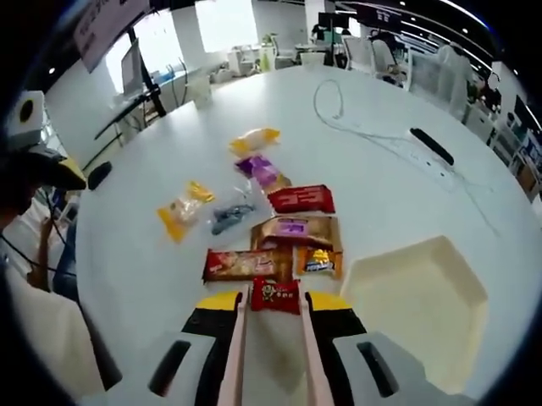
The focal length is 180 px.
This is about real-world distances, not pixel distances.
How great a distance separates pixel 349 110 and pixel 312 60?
0.557 metres

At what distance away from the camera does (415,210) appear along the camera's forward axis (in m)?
0.176

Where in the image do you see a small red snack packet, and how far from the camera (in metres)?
(275, 296), 0.134 metres

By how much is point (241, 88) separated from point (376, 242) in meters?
0.591

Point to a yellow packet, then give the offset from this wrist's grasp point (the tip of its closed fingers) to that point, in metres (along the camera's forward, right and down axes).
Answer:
[252,140], offset (0.124, -0.043, -0.158)

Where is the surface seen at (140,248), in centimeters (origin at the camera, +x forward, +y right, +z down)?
(18.5, -17.7, 5.1)

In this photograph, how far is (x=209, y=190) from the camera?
22.5 centimetres

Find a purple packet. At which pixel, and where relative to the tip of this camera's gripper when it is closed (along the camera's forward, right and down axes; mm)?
[261,171], offset (78, -26, -100)

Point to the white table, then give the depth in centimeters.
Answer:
[381,194], 19.5 centimeters

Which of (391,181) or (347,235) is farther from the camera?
(391,181)

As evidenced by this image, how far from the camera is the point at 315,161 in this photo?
238mm

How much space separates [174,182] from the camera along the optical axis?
0.811ft

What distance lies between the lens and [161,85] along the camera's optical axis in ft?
4.260

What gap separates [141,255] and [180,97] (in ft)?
6.895

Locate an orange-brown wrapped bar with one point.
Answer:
[246, 264]

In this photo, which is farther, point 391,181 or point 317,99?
point 317,99

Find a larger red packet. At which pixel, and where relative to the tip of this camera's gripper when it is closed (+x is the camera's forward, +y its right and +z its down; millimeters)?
(301, 199), offset (59, 18, -66)

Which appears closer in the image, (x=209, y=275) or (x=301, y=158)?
(x=209, y=275)

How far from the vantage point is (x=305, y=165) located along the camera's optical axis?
0.769 ft

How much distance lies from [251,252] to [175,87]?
84.30 inches

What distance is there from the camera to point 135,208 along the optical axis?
227mm

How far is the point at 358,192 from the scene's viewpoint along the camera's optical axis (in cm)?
20.0

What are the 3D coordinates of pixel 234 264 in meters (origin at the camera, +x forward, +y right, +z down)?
(0.153, -0.036, 0.049)
